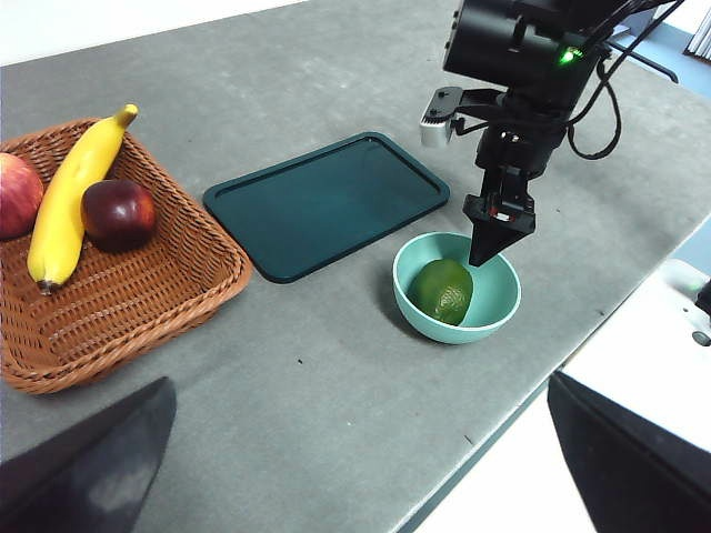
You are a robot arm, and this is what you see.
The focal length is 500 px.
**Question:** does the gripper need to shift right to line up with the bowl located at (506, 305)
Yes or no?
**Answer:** yes

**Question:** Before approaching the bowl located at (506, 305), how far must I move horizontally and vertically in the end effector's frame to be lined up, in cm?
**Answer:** right by 13.4 centimetres and down by 13.1 centimetres

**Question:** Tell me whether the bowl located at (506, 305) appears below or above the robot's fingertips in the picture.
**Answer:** above

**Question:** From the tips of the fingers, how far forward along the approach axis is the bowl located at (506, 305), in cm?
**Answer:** approx. 33.0 centimetres

